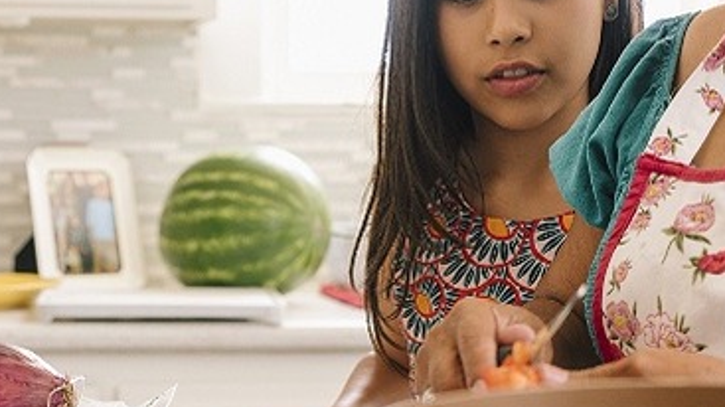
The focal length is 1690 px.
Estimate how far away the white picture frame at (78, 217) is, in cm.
314.1
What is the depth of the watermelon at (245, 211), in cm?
294.3
